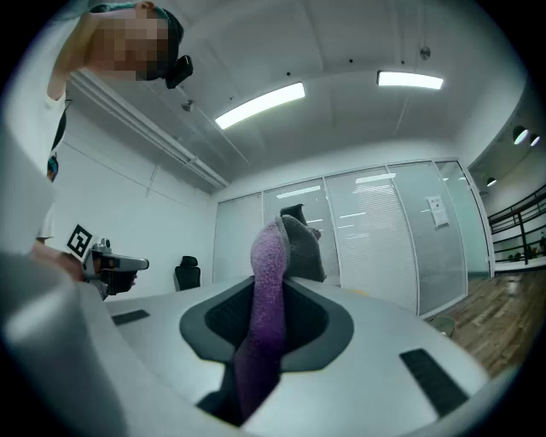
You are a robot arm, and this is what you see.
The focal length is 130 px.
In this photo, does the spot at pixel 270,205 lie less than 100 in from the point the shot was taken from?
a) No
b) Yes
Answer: b
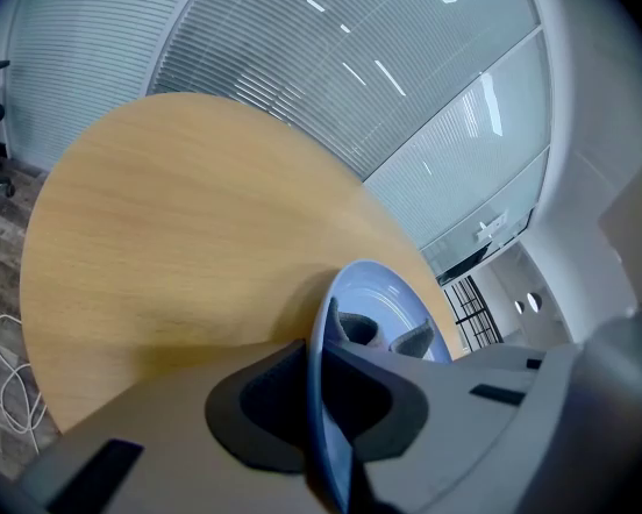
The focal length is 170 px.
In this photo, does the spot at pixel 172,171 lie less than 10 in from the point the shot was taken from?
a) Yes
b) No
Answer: a
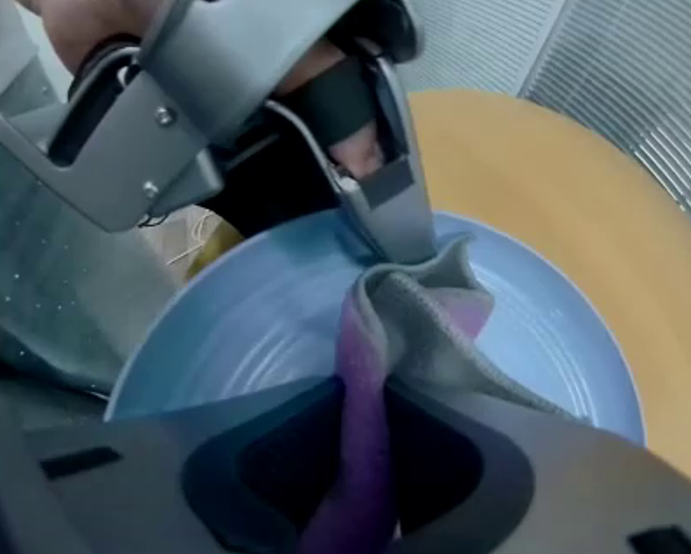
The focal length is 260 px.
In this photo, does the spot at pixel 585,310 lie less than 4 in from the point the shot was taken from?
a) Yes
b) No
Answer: b
